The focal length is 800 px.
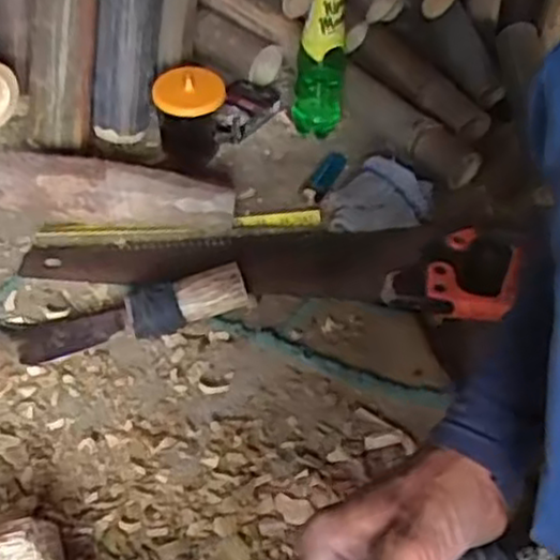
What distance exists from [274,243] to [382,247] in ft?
0.36

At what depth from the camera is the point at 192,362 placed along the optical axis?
2.358ft

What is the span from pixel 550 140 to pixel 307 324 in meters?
0.47

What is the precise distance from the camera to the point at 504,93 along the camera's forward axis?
973 millimetres

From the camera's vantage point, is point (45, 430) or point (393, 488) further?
point (45, 430)

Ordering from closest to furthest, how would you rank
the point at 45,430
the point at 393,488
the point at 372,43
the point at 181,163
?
the point at 393,488, the point at 45,430, the point at 181,163, the point at 372,43

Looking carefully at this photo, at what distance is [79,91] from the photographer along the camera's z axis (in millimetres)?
844

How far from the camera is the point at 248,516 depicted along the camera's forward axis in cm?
62.1

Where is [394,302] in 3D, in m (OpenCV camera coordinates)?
(0.109, 0.021, 0.756)

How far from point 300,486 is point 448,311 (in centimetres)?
22.7

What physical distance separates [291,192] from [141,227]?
17.6 cm

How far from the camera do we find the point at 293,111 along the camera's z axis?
3.038 feet

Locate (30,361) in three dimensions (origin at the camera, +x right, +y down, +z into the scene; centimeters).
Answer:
(-22.3, 7.3, 71.2)

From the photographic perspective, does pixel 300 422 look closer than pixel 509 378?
No

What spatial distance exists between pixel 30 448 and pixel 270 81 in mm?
562

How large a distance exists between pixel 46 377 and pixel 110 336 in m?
0.07

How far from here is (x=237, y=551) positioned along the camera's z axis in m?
0.60

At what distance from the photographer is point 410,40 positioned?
103.4 centimetres

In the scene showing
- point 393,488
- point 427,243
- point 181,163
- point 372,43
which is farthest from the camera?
point 372,43

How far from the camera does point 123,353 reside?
72.6 cm

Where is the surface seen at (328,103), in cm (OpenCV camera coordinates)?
(5.7, -20.7, 93.1)

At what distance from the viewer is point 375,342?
2.406 feet

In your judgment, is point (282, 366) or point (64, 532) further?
point (282, 366)
